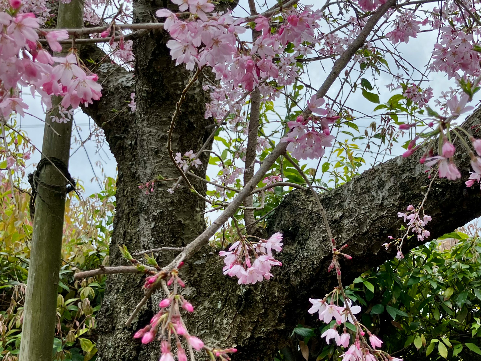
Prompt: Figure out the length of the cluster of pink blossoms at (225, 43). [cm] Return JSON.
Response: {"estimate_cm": 17.8}

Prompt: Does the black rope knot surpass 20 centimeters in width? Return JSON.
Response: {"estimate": false}

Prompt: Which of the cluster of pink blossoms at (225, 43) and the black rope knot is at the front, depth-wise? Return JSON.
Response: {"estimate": "cluster of pink blossoms"}

